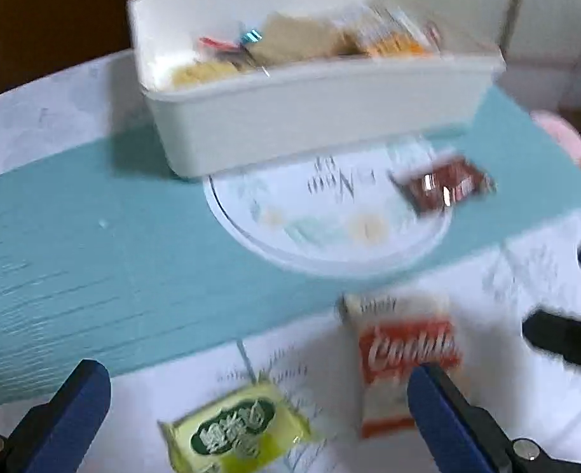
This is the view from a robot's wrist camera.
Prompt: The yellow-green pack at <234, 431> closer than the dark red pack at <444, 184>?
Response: Yes.

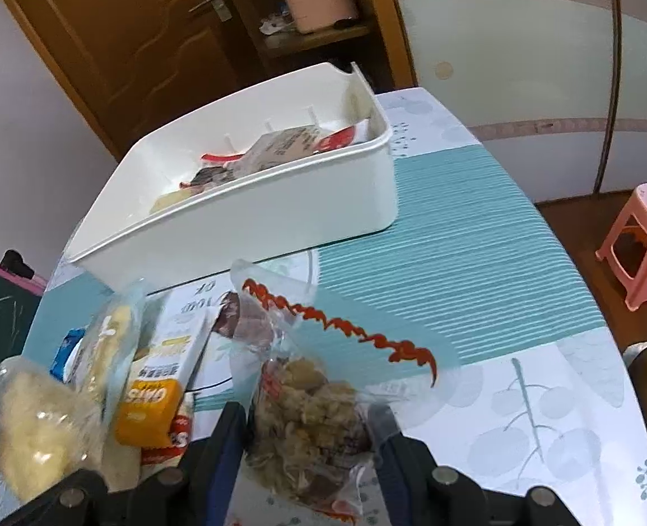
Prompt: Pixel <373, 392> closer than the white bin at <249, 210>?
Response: Yes.

